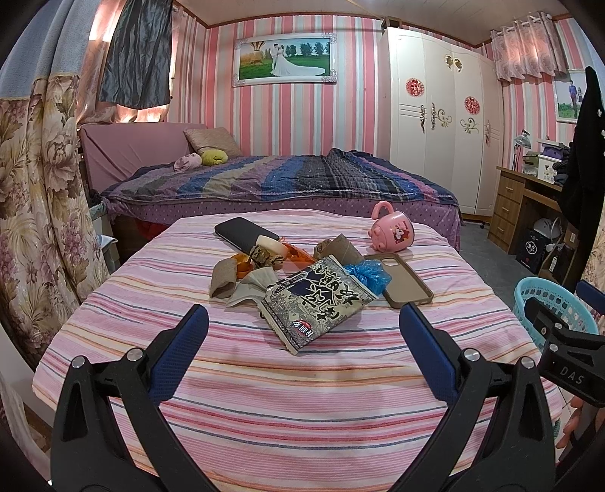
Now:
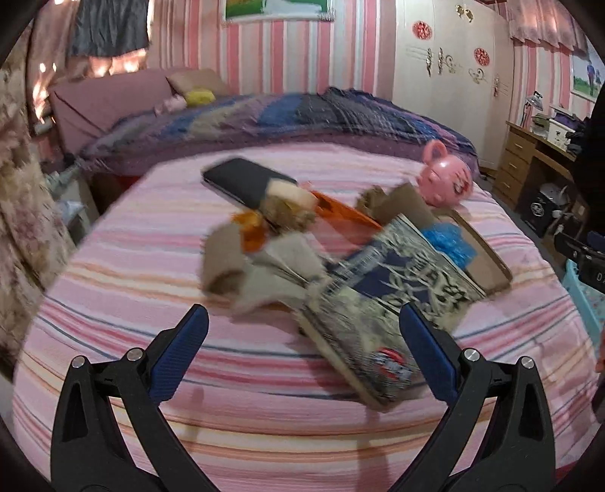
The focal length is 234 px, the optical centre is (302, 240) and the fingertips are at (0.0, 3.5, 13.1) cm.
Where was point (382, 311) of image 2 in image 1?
[302, 301]
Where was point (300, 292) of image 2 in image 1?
[263, 294]
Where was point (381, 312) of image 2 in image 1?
[301, 302]
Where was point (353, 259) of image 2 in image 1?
[292, 276]
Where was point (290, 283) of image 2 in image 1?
[259, 291]
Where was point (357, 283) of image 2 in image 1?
[290, 287]
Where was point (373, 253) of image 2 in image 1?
[303, 273]
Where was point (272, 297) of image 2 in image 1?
[247, 297]
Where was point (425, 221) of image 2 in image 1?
[351, 258]
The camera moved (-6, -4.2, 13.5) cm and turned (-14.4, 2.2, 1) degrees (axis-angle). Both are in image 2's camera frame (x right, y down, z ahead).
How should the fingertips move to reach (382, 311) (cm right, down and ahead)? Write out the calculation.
Same point in image 1: (302, 301)
Lens distortion: small
Corrected for the turn = (302, 301) rotated by (14.4, -2.2, -1) degrees = (294, 241)
Shift in x = 294 - 382 = -88 px
Pixels from centre = 294 - 302 = -8 px
Depth = (focal length · move right - pixels from centre · move ahead) / shift = (234 · (-6) - (-8) · 13.5) / (-88) = (-1404 - (-108)) / (-88) = -1296 / (-88) = 14.7 cm
Right of the camera ≈ 5.4 cm
Down from the camera ≈ 4.8 cm
From the fingertips = (right, down, depth) - fingertips = (5.4, 4.8, 14.7) - (0.0, 3.5, 13.1) = (5.4, 1.3, 1.6) cm
Between the fingers? no
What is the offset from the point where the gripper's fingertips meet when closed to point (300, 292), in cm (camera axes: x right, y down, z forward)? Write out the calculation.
Same point in image 1: (263, 294)
Lens distortion: small
Corrected for the turn = (263, 294) rotated by (14.4, -2.2, -1) degrees = (255, 235)
Shift in y = 235 - 292 = -57 px
Pixels from centre = 235 - 240 = -5 px
Depth = (focal length · move down - pixels from centre · move ahead) / shift = (234 · (-4.2) - (-5) · 13.5) / (-57) = (-982.8 - (-67.5)) / (-57) = -915.3 / (-57) = 16.1 cm
Right of the camera = (x - centre x) · depth / focal length = (300 - 302) · 16.1 / 234 = -0.1 cm
Down from the camera = (y - centre y) · depth / focal length = (292 - 240) · 16.1 / 234 = 3.6 cm
From the fingertips = (right, down, depth) - fingertips = (-0.1, 3.6, 16.1) - (0.0, 3.5, 13.1) = (-0.1, 0.1, 3.0) cm
Between the fingers? no
